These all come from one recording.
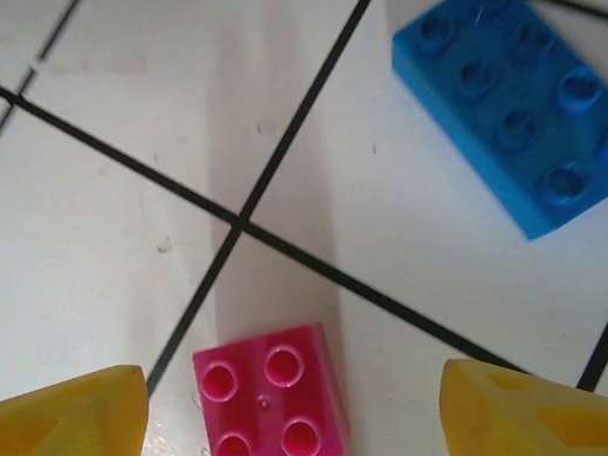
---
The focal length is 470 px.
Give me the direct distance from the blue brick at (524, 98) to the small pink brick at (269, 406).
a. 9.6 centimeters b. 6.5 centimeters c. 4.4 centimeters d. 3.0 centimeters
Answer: a
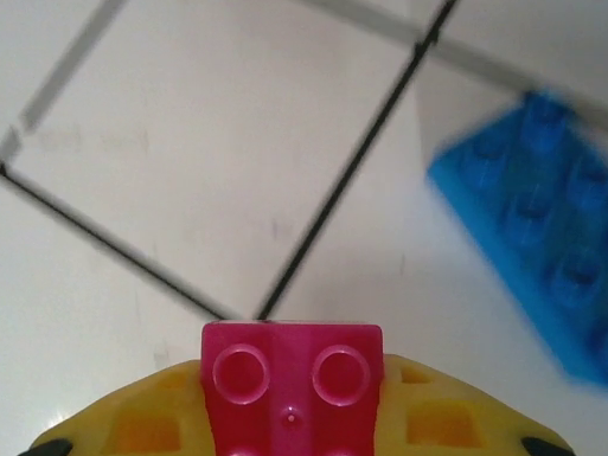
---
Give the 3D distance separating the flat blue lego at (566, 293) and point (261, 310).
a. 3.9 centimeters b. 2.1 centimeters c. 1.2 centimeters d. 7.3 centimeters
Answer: d
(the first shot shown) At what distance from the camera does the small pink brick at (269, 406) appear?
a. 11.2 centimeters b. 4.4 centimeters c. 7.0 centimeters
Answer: a
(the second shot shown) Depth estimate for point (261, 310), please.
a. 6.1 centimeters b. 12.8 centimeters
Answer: b
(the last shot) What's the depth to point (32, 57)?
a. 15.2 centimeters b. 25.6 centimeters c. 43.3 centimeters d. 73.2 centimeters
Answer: a
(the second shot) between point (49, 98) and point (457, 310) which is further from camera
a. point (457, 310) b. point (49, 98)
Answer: b
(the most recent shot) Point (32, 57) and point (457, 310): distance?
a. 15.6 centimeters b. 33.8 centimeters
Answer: a
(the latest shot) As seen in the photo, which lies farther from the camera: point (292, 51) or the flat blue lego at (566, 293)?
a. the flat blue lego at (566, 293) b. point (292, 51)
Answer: b
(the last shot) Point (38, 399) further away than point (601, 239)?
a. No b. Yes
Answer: b
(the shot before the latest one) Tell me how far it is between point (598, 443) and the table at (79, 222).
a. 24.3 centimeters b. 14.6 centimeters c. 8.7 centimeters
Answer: b
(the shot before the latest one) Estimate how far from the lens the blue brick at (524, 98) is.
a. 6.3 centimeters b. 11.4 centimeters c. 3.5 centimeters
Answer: b
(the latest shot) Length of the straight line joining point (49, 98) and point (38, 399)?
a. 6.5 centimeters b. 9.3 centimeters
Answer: b
